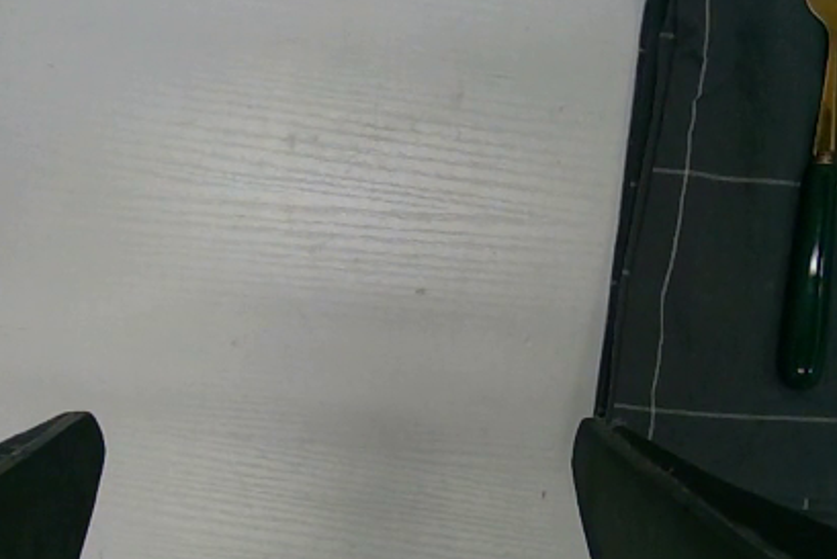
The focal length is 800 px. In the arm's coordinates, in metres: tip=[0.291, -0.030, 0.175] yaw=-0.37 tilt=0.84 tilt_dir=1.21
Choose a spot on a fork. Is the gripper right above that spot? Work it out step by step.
Fork: pixel (823, 144)
Where the gripper would land: (356, 367)
Error right in the picture ≈ 0.171 m
Error up in the picture ≈ 0.085 m
Picture right, in the arm's axes = (cos(yaw), sin(yaw)) = (cos(-0.37), sin(-0.37)) = (0.932, -0.362)
Picture up, in the arm's axes = (-sin(yaw), cos(yaw)) = (0.362, 0.932)
Move = error right × picture right + error up × picture up = 0.171 × (0.932, -0.362) + 0.085 × (0.362, 0.932) = (0.190, 0.017) m
Goal = tip + move = (0.291, -0.030) + (0.190, 0.017) = (0.481, -0.013) m
Length of the move = √(0.190² + 0.017²) = 0.191 m
Lined up (within 0.02 m)? 0.191 ≥ 0.02, so no
